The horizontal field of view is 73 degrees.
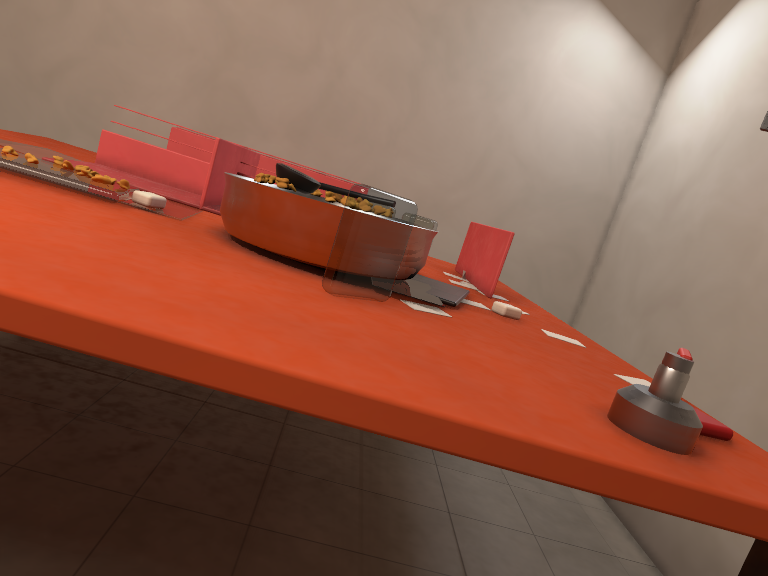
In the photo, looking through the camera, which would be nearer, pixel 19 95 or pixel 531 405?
pixel 531 405

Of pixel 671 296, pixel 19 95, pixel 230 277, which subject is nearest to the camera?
pixel 230 277

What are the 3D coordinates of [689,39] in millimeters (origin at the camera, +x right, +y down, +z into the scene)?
(1510, -1229, 2541)

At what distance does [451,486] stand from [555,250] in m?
1.473

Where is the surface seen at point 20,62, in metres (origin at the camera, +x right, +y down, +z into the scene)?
(-1.771, -1.098, 2.504)

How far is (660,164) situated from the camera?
2.463m

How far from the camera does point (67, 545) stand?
109.6 cm

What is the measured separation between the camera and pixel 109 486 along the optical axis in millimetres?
1309

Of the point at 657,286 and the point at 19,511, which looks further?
the point at 657,286

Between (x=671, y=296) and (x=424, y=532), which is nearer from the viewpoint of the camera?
(x=424, y=532)

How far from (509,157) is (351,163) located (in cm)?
82.3

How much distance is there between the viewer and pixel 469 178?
8.824 feet

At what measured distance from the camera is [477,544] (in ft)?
5.106

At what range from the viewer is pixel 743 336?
1678 mm

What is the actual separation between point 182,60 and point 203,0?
0.981 feet

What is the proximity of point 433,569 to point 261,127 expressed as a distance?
2.126 metres

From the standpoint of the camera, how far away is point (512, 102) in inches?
103.51

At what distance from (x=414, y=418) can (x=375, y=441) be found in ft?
5.213

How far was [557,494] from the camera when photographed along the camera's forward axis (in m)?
2.049

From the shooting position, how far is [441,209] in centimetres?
271.3

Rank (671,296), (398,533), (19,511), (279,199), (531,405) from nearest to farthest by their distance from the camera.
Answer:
1. (531,405)
2. (279,199)
3. (19,511)
4. (398,533)
5. (671,296)

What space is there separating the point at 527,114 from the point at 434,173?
0.560m

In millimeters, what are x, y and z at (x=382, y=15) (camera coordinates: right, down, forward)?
(-7, -1342, 2530)
